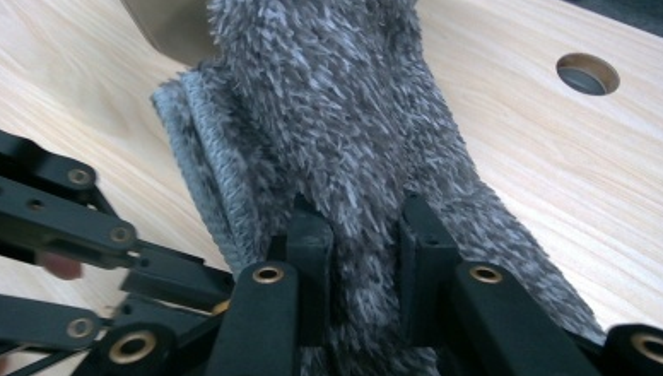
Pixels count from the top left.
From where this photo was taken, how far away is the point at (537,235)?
Roughly 243 mm.
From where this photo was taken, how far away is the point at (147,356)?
Roughly 55 mm.
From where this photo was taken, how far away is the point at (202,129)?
Roughly 98 mm.
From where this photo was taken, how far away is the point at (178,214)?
Roughly 247 mm.
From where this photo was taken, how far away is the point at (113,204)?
Roughly 249 mm.
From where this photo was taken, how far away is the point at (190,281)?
Roughly 122 mm.
